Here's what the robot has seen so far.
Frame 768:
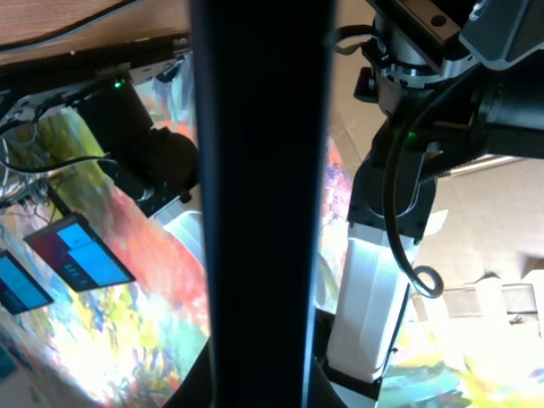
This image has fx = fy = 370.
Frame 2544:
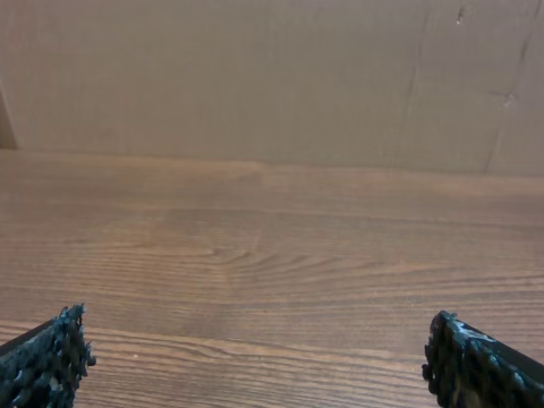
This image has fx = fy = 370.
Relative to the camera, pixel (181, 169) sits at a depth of 60 cm.
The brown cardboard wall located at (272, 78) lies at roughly 56 cm from the camera.
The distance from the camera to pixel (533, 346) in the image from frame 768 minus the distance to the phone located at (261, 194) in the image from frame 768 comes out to 87 cm.
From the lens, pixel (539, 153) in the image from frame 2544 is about 59 cm away.
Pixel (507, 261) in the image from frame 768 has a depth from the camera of 85 cm.
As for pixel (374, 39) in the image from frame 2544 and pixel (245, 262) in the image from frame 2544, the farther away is pixel (374, 39) in the image from frame 2544.
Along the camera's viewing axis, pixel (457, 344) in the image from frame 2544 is 9 cm out.
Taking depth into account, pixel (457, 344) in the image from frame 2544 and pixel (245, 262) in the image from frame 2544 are 31 cm apart.
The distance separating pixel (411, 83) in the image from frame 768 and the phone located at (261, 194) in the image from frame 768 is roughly 20 cm.
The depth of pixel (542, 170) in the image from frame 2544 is 61 cm.
